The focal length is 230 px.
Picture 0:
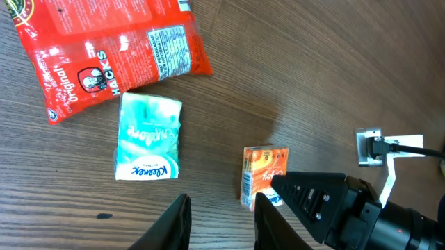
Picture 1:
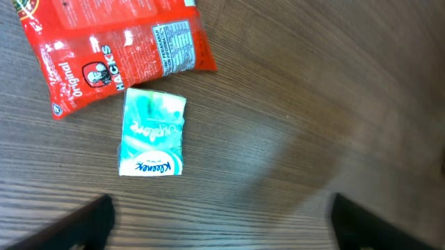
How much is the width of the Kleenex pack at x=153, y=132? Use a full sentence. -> To fit around the Kleenex pack at x=153, y=132, the fingers should spread 5.1 centimeters.
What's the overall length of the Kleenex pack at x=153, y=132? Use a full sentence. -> Based on the photo, the length of the Kleenex pack at x=153, y=132 is estimated at 7.1 centimeters.
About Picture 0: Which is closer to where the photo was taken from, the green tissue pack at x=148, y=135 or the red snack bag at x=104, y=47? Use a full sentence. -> Of the green tissue pack at x=148, y=135 and the red snack bag at x=104, y=47, the lower depth value goes to the red snack bag.
